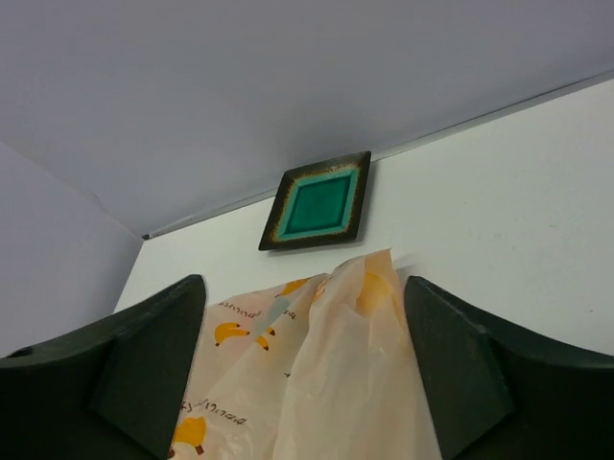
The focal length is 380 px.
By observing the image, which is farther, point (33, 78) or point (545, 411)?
point (33, 78)

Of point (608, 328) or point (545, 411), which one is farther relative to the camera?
point (608, 328)

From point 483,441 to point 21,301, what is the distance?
3.170 ft

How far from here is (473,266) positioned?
0.479 m

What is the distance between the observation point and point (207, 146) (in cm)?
79.6

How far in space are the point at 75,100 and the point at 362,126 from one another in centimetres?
55.7

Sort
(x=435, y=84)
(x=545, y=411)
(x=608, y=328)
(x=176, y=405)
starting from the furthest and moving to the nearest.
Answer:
(x=435, y=84), (x=608, y=328), (x=176, y=405), (x=545, y=411)

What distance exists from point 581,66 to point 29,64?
919 mm

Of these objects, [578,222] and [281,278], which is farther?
[281,278]

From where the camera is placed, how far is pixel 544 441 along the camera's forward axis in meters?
0.063

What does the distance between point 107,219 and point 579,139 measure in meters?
1.045

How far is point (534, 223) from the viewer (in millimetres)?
466

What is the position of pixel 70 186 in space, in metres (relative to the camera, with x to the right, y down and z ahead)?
(-0.591, -0.107, 0.949)

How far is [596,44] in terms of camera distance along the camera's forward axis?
546 mm

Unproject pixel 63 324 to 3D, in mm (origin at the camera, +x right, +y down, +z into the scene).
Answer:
(-550, 220, 858)

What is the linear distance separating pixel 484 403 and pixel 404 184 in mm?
579

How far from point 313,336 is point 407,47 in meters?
0.466

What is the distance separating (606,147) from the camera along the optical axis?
18.62 inches

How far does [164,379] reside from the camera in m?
0.107

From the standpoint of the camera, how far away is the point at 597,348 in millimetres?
365

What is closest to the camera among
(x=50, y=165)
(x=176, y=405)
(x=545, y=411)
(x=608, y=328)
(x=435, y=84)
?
(x=545, y=411)

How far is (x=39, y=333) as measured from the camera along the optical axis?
2.662ft

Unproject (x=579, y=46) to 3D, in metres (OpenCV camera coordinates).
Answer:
(0.408, -0.269, 0.551)
